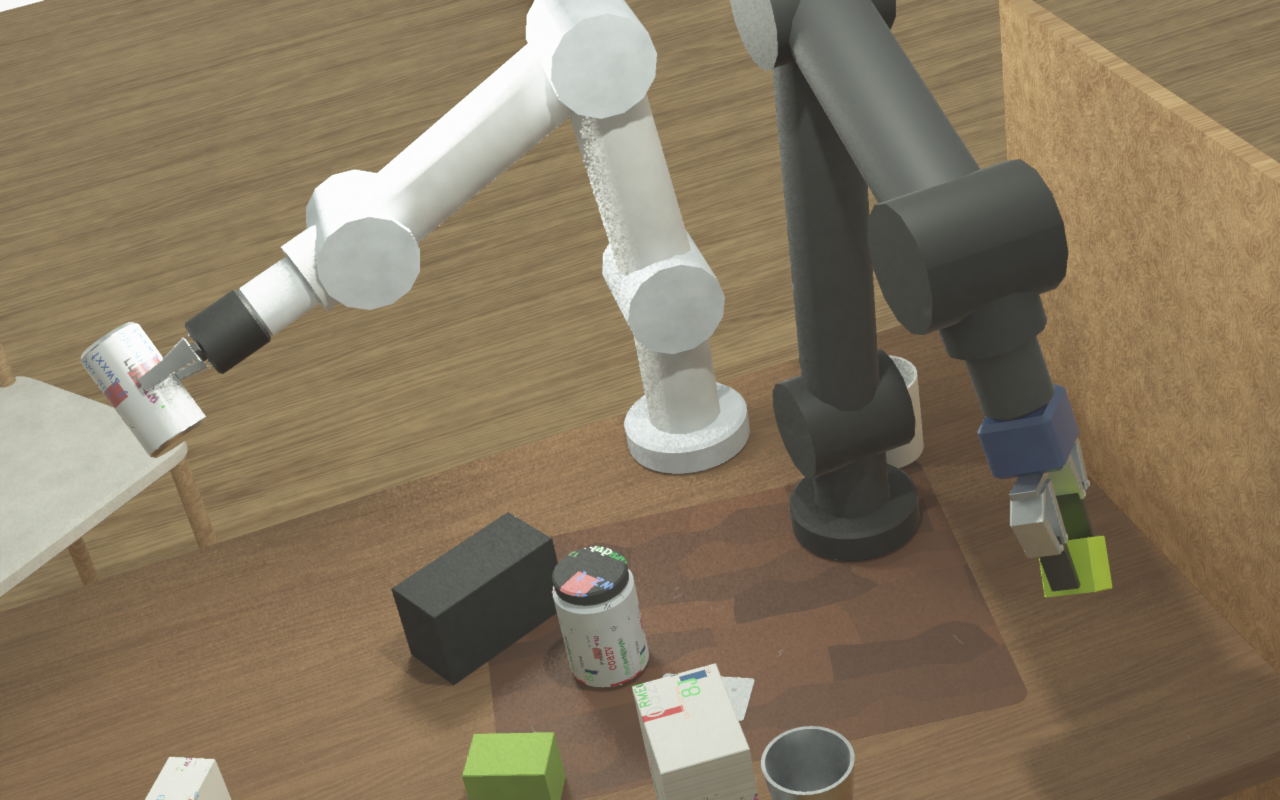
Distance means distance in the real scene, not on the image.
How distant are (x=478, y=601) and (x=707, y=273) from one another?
1.312 feet

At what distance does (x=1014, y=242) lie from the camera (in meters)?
1.243

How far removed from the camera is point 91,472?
257.1 cm

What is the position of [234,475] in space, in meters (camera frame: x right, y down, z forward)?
(-0.735, 0.137, 3.338)

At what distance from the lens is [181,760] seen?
4.773 ft

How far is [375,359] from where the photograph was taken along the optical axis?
3.593m

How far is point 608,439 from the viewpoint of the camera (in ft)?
6.648

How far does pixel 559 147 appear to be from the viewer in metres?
4.238

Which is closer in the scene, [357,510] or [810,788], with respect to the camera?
[810,788]

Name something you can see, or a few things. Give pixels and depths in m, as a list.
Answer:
- jar (599,617): 1.644 m
- box (478,597): 1.716 m

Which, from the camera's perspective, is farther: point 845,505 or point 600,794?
point 845,505

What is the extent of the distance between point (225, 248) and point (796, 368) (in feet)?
7.554

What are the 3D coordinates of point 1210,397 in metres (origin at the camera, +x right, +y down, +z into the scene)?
(0.551, -0.002, 1.779)

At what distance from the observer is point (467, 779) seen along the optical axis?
1558 millimetres

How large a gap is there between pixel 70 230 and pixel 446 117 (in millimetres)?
2762

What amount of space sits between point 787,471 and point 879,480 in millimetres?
168

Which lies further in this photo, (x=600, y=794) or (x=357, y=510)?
(x=357, y=510)

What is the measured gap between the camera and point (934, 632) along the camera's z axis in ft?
5.545
